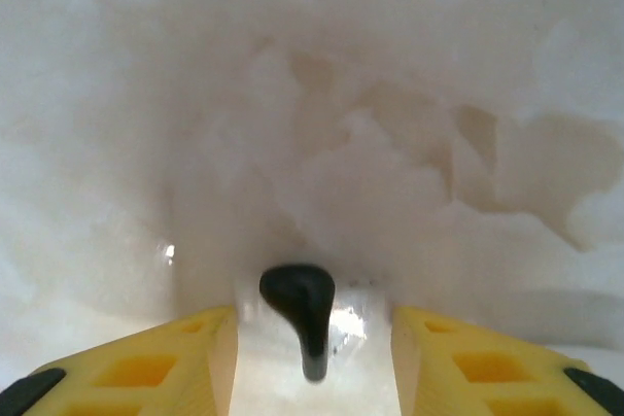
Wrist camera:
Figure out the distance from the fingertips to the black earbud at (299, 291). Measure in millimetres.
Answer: 9 mm away.
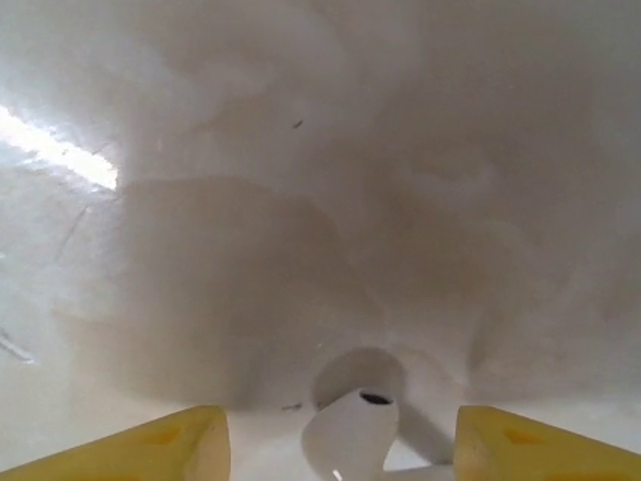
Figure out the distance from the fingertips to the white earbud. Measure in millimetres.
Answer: 8 mm away.
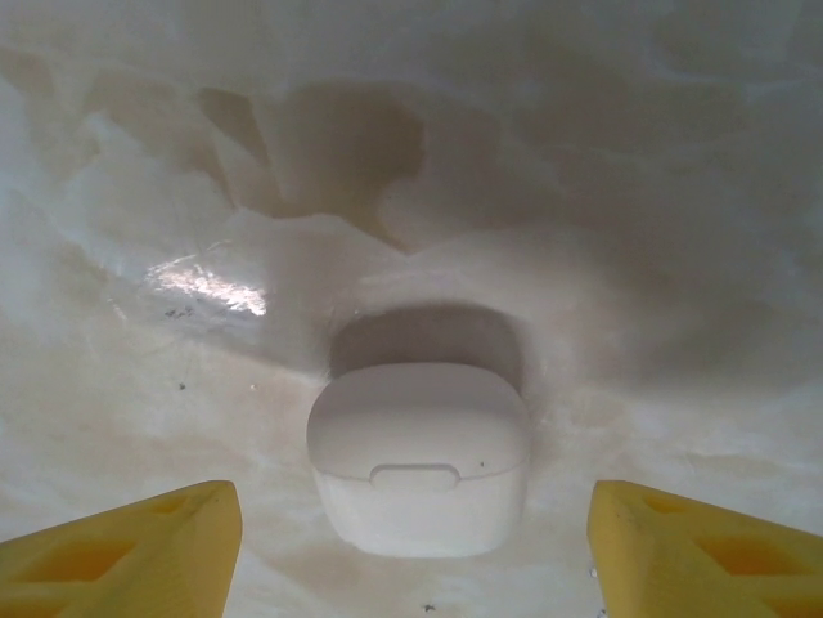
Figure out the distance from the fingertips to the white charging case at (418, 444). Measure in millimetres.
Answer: 11 mm away.
